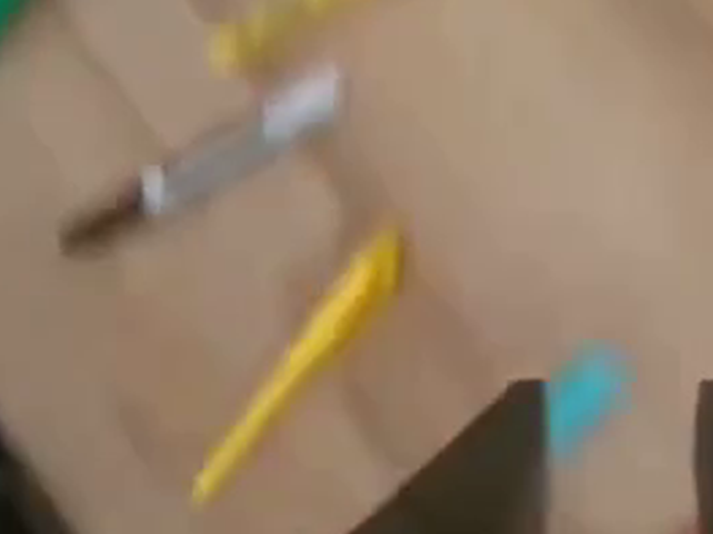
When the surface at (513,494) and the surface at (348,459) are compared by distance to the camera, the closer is the surface at (513,494).
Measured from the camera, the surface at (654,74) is 10.3 inches away.
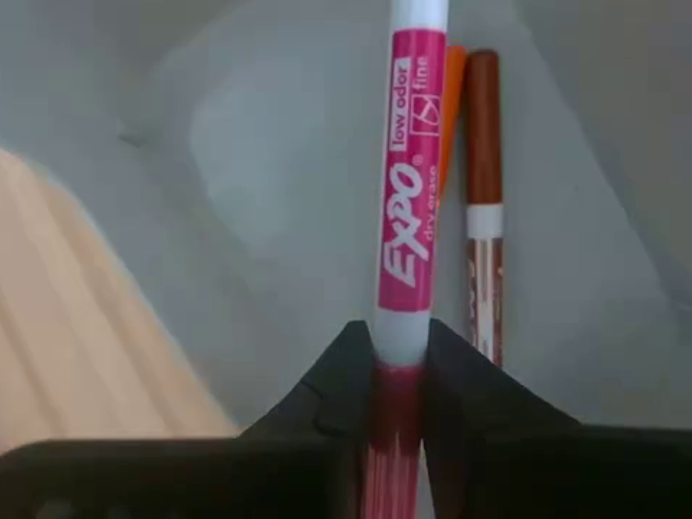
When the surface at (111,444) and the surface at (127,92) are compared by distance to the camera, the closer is the surface at (111,444).
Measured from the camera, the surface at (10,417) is 6.5 inches away.
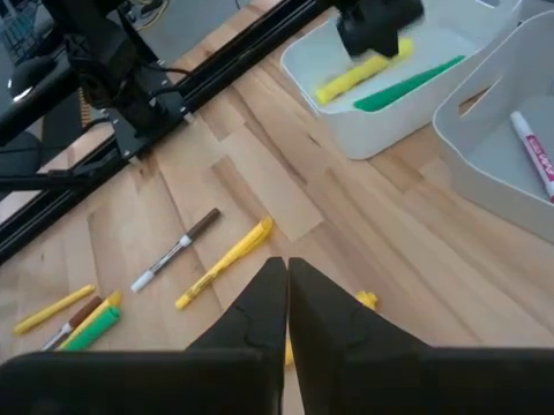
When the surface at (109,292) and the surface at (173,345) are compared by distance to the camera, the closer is the surface at (173,345).
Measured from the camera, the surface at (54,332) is 17.5 inches away.
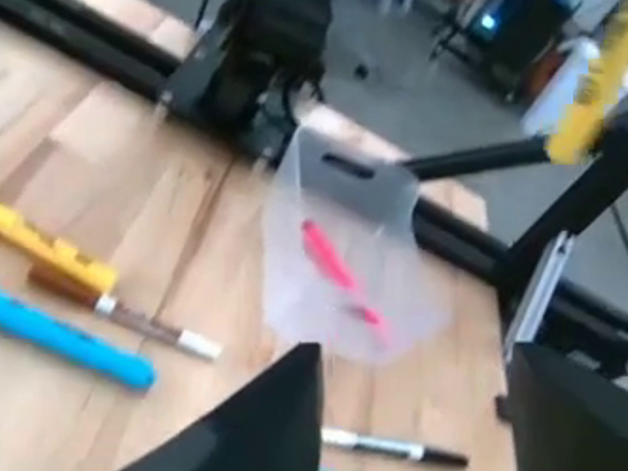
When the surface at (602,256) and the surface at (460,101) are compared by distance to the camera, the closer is the surface at (602,256).
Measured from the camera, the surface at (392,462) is 18.0 inches away.
